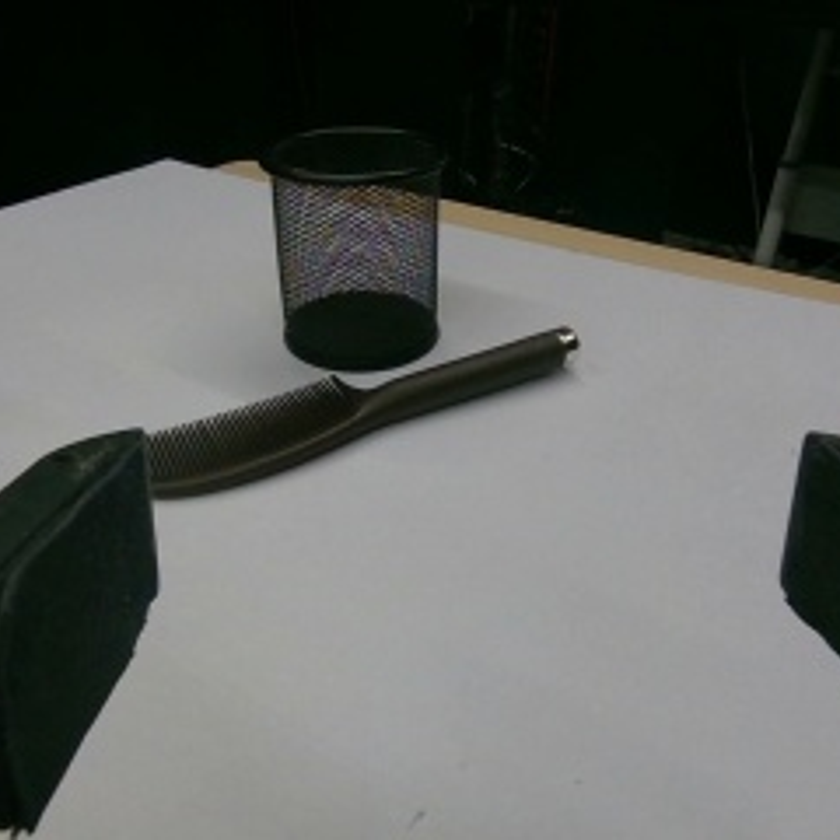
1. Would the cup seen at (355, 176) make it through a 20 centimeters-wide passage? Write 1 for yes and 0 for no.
1
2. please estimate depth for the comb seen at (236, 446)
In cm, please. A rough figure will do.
32 centimeters
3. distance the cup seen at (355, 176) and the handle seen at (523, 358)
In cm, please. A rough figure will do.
11 centimeters
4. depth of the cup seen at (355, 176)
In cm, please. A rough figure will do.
32 centimeters
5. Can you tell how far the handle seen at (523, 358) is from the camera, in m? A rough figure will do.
0.36 meters
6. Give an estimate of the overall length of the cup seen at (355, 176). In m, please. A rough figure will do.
0.13 meters
